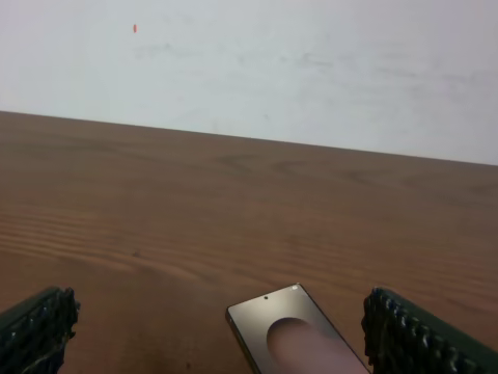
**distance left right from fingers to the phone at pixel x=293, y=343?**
Right: 5.6 centimetres.

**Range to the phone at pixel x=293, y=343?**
~25.9 centimetres.

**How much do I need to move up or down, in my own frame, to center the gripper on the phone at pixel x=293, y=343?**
Down: 15.0 centimetres.

